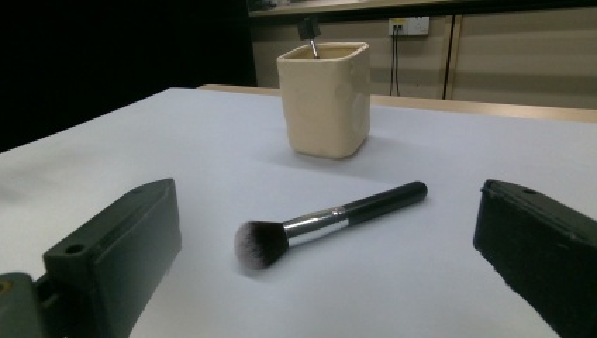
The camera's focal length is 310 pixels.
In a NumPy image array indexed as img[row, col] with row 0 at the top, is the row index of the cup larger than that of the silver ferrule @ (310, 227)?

no

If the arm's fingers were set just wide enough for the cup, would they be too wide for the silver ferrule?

yes

